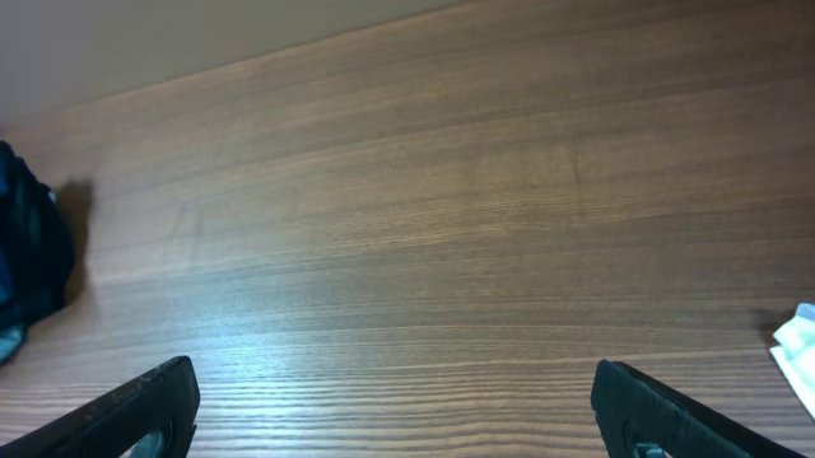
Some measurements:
Q: Find the depth of the white garment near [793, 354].
A: 0.285 m.
Q: Relative to the hand, does the white garment fall on the left or right?
A: Right.
